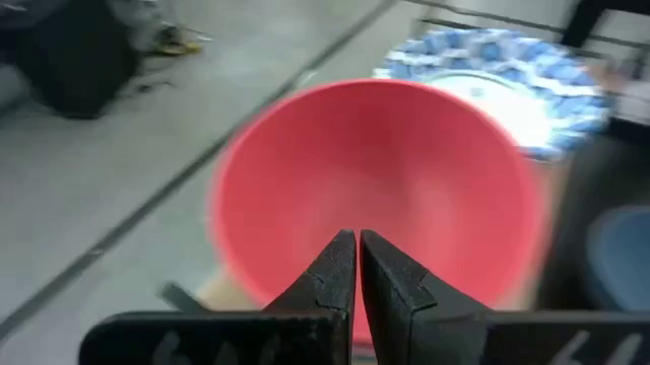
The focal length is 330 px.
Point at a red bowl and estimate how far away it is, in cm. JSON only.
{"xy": [326, 166], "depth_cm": 21.6}
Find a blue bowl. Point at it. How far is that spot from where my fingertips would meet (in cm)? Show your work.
Where the fingertips would meet: pixel (358, 243), depth ≈ 11.0 cm
Blue bowl: pixel (498, 66), depth ≈ 33.8 cm
Ahead = object depth - fingertip depth = 33.8 - 11.0 = 22.8 cm
Right of the fingertips ≈ 16.6 cm
Down from the fingertips ≈ -14.3 cm
Straight-line distance = √(ahead² + right² + down²) = √(22.8² + 16.6² + (-14.3)²) = 31.6 cm
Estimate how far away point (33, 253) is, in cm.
143.0
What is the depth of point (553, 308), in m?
0.352
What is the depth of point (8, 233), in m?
1.502
